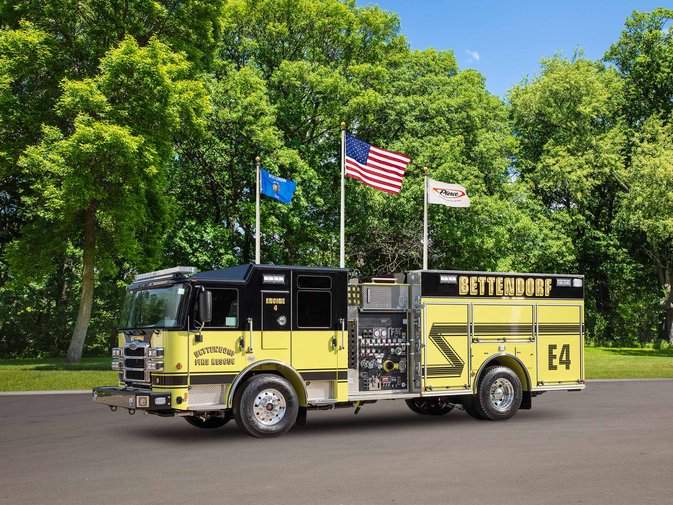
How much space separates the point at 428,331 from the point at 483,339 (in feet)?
4.39

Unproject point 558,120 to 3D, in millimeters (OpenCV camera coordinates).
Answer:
(15328, -9112, 46691)

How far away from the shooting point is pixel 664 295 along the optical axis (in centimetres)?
4858

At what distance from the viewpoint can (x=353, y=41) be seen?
1510 inches

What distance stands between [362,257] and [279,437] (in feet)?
82.0

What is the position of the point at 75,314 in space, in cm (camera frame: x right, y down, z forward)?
(-1483, 353, 3859)

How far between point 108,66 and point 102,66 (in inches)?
14.0

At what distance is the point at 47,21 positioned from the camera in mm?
27349

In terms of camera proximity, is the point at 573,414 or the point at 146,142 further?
the point at 146,142

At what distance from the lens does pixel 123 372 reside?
11.8 m

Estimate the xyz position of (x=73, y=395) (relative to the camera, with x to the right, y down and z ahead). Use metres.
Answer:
(-7.10, 3.87, 18.34)

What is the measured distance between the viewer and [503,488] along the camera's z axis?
7708mm

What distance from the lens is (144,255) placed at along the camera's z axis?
29.7 m

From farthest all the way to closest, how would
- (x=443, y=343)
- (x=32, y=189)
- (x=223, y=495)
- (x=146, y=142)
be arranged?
1. (x=32, y=189)
2. (x=146, y=142)
3. (x=443, y=343)
4. (x=223, y=495)

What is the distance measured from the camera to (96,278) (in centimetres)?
3784

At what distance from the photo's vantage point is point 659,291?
164 ft

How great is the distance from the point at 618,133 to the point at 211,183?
2822 cm

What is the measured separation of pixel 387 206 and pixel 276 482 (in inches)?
1044

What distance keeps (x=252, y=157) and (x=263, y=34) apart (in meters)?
9.05

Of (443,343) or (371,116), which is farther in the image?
(371,116)

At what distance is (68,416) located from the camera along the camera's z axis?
1411 cm

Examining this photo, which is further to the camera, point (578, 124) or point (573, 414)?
point (578, 124)

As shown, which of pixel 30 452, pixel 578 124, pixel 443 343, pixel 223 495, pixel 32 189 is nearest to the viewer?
pixel 223 495
